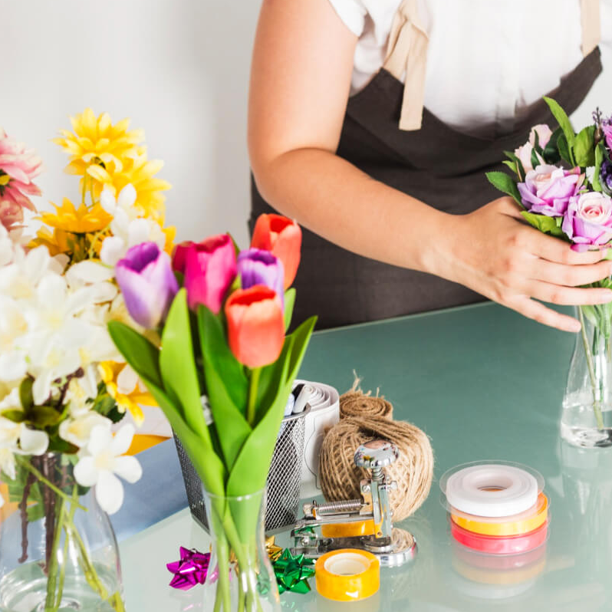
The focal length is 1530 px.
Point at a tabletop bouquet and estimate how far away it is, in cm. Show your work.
Location: (588, 222)
Opposite edges: (554, 101), (592, 442)
Size in the image = sqrt((592 - 554)^2 + (442 - 101)^2) = 343 px
Actual size ≈ 27.8 cm
Depth = focal length * actual size / size in the image = 1530 * 27.8 / 343 = 124.0 cm
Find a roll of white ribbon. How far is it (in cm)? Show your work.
Location: (491, 491)
Opposite edges: (445, 489), (539, 491)
Size in the image = sqrt((539 - 445)^2 + (491 - 489)^2) = 94 px
Actual size ≈ 7.5 cm
Depth = focal length * actual size / size in the image = 1530 * 7.5 / 94 = 122.1 cm
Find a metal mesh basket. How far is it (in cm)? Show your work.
Location: (275, 482)
Opposite edges: (188, 498), (303, 466)
Size in the image = sqrt((303 - 188)^2 + (498 - 466)^2) = 119 px
Actual size ≈ 9.3 cm
Depth = focal length * actual size / size in the image = 1530 * 9.3 / 119 = 119.6 cm
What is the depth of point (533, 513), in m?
1.20
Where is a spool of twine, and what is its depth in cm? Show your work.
Location: (367, 429)
Opposite edges: (340, 420), (426, 498)
Size in the image = sqrt((426 - 340)^2 + (498 - 420)^2) = 116 px
Actual size ≈ 9.2 cm
Depth = focal length * actual size / size in the image = 1530 * 9.2 / 116 = 121.3 cm
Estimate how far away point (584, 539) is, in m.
1.21
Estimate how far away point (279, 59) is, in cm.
150.5
